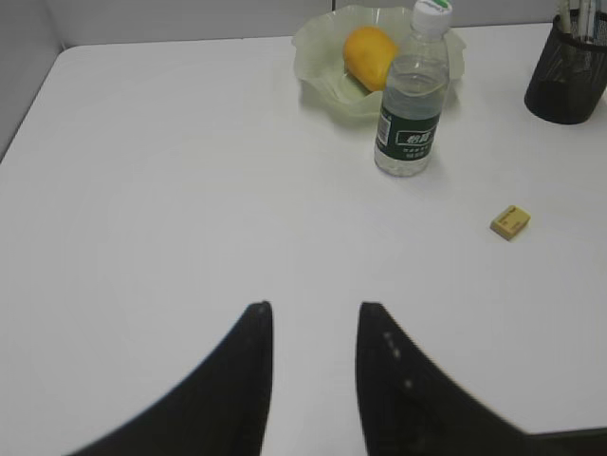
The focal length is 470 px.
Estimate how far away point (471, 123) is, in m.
0.55
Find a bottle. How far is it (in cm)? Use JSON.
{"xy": [418, 75], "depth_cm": 41.4}
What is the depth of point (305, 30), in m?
0.59
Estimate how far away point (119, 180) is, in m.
0.49
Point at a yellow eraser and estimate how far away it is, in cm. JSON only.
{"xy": [513, 218], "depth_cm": 44.1}
